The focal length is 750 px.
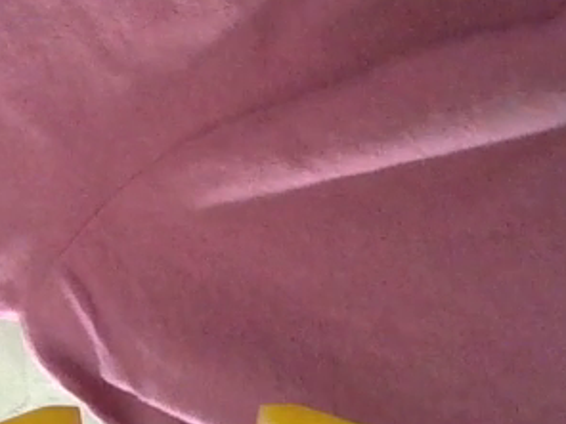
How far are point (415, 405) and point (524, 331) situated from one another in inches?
1.38

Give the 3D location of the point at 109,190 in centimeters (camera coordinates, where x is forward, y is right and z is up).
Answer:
(18.1, -4.2, 0.5)

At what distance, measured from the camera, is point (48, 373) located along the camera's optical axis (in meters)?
0.224

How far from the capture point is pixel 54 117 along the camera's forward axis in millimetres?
175

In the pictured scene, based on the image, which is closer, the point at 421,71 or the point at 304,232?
the point at 421,71

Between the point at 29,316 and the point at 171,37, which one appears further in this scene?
the point at 29,316

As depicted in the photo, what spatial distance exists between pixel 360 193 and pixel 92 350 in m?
0.105

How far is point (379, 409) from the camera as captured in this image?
0.608ft

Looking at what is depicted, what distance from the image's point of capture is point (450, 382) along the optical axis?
0.173 m

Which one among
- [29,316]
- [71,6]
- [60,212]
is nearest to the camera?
[71,6]

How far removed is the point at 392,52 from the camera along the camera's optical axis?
136mm

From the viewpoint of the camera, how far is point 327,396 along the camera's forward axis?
0.623 feet

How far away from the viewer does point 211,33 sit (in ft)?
0.483

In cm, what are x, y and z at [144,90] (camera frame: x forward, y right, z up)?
(16.1, -3.0, 2.6)

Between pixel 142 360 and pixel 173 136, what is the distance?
76mm

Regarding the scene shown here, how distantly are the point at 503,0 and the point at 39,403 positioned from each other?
0.196 metres

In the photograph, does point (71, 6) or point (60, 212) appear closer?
point (71, 6)

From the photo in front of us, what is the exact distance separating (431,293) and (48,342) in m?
0.121

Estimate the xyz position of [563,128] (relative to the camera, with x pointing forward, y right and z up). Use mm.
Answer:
(133, 46, 14)

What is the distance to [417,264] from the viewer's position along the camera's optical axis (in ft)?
0.522

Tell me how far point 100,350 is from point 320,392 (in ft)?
0.215

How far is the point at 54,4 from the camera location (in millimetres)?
157

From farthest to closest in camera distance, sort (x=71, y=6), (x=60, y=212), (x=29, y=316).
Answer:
(x=29, y=316), (x=60, y=212), (x=71, y=6)
